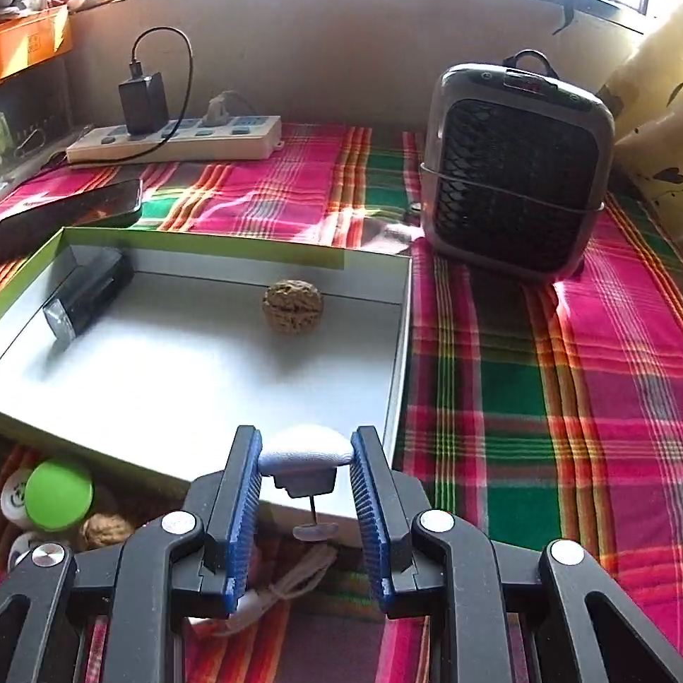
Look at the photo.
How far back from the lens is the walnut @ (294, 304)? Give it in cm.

about 22.1cm

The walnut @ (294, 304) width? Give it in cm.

about 3.2cm

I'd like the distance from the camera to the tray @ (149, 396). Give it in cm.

about 21.1cm

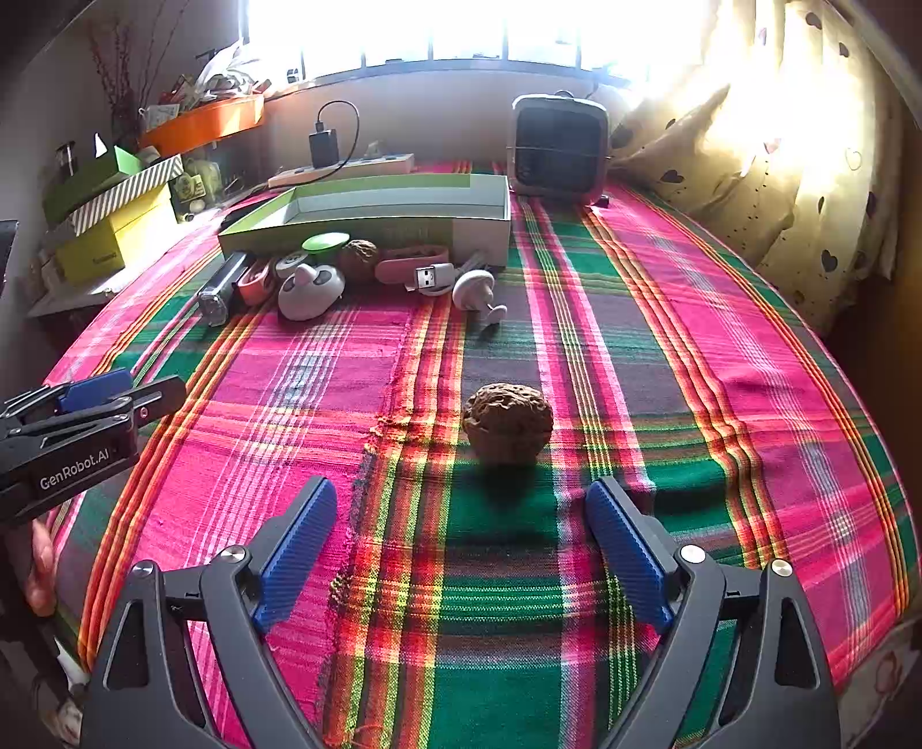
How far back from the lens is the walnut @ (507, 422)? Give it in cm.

about 11.3cm

